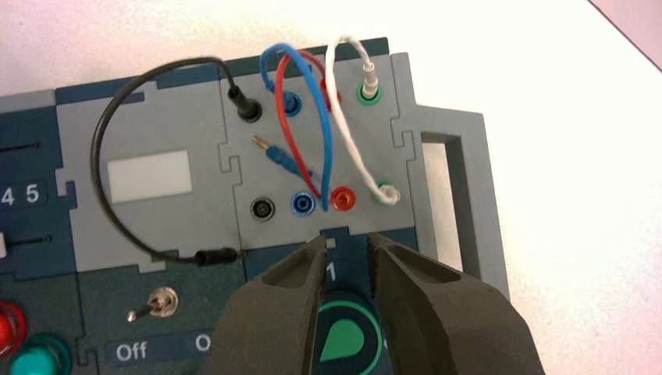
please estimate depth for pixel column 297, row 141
18.7 cm
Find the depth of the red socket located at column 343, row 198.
18.5 cm
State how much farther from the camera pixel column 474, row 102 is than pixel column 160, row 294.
8.5 cm
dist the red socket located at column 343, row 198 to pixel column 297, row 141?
4.0 cm
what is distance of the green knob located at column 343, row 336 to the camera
16.5 cm
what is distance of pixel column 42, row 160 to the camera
19.2 cm
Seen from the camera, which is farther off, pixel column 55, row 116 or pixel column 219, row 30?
Pixel column 219, row 30
